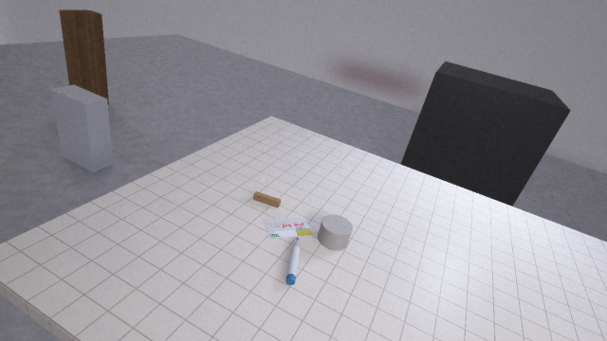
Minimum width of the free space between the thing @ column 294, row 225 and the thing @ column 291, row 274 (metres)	0.012
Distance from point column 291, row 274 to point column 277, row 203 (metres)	0.193
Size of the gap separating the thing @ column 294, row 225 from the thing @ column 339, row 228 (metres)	0.009
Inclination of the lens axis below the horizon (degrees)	29
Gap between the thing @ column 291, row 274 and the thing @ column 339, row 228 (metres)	0.041
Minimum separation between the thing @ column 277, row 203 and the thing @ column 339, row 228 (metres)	0.102
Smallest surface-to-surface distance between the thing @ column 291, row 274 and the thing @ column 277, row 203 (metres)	0.099
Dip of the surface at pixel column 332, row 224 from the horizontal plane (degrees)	0
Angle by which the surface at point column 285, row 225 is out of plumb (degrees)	90
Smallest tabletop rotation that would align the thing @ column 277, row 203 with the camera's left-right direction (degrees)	16
